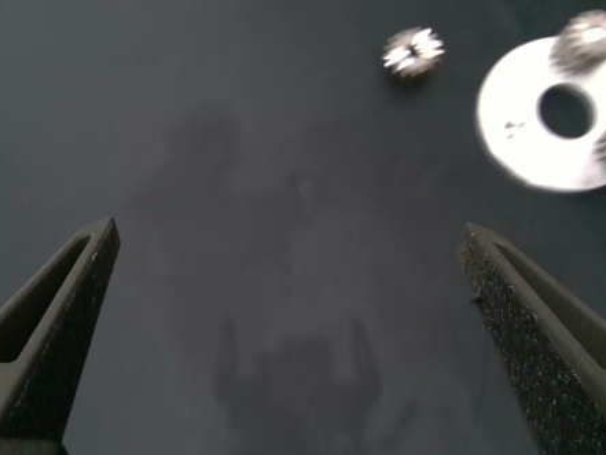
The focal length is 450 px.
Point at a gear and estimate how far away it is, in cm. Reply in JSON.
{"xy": [414, 50], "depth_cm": 37.2}
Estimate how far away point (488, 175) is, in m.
0.375
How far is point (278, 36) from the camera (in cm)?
41.0
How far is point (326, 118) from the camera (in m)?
0.394
